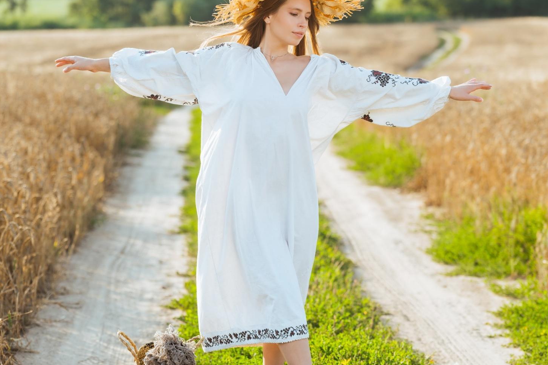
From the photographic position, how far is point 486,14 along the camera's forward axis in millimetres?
70999

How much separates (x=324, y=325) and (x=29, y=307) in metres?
2.20

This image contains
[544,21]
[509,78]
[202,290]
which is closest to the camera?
[202,290]

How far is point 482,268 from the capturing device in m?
6.28

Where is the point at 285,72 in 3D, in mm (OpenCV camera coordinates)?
(59, -568, 3517)

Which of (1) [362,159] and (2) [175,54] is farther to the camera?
(1) [362,159]

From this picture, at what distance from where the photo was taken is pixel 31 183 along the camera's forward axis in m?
6.27

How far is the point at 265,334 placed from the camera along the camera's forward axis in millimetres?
3258

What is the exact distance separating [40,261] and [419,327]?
305 cm

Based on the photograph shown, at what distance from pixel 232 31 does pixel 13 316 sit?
8.44 ft

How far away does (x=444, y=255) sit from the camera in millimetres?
6715

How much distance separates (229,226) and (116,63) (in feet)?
3.57

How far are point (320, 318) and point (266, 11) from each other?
230 centimetres

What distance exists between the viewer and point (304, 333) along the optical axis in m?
3.28

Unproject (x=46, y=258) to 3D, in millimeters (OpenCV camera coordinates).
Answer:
(-1897, 633, 5666)

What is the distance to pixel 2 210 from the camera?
4752 mm

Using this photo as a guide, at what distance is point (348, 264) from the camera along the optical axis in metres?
6.40

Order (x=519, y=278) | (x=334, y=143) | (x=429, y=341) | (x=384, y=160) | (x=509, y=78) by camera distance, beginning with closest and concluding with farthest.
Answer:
(x=429, y=341), (x=519, y=278), (x=384, y=160), (x=334, y=143), (x=509, y=78)

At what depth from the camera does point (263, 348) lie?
3560 mm

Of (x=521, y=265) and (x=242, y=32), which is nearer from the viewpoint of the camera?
(x=242, y=32)

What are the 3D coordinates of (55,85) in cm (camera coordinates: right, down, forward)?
(-427, -189, 1333)

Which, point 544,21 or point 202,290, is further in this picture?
point 544,21

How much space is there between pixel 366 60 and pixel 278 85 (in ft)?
82.6
